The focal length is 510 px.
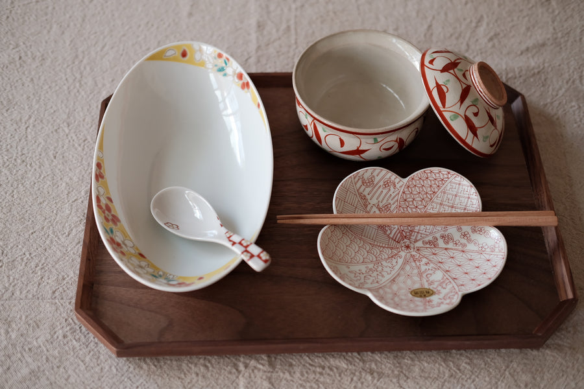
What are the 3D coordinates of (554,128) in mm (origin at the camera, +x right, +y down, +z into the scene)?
(404, -101, 780)

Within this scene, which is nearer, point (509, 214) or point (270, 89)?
point (509, 214)

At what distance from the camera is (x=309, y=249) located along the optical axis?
1.89ft

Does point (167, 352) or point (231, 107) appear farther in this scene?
point (231, 107)

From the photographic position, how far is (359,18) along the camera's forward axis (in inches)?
37.1

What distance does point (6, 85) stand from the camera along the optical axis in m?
0.83

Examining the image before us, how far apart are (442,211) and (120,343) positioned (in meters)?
0.39

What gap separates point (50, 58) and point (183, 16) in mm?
246

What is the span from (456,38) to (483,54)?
60 mm

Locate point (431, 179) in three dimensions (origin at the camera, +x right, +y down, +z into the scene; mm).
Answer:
(168, -18, 611)

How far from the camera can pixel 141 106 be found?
2.18ft

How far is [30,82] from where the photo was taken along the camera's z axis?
2.76ft

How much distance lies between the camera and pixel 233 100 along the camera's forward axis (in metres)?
0.67

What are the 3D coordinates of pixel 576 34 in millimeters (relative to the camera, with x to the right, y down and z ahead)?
(504, -285, 898)

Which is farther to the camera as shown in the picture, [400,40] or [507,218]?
[400,40]

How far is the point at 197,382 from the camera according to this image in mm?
553

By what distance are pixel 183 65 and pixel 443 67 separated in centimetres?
33

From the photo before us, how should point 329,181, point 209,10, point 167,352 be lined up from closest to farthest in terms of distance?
point 167,352 < point 329,181 < point 209,10

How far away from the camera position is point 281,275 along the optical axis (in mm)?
563

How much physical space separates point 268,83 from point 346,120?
0.13 metres

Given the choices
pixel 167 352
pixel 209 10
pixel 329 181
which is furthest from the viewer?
pixel 209 10

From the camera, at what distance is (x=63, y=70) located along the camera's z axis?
862 mm

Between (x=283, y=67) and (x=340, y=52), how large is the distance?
211 millimetres
